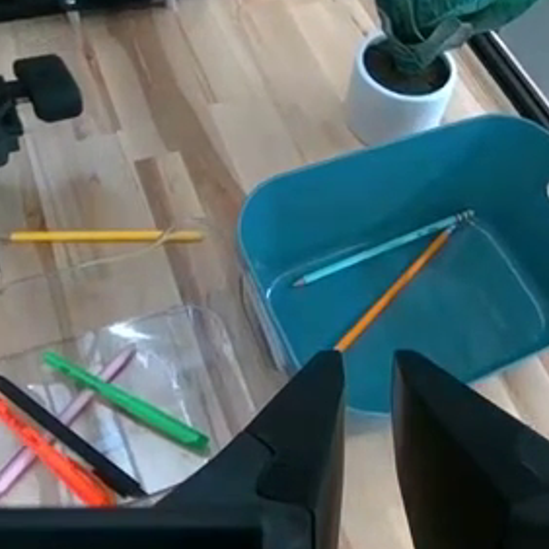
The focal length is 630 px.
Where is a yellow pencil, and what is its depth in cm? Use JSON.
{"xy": [24, 236], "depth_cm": 53.5}
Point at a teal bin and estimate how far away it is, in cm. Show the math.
Location: (522, 285)
Endpoints: (400, 141), (482, 377)
Size in the image = sqrt((482 - 400)^2 + (377 - 141)^2) = 250 px
Real size ≈ 20.8 cm
Distance = focal length * real size / size in the image = 630 * 20.8 / 250 = 52.4 cm
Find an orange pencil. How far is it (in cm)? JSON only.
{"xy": [84, 487], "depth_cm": 44.1}
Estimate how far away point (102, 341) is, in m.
0.500
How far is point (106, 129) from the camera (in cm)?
61.0
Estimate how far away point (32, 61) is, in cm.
49.8
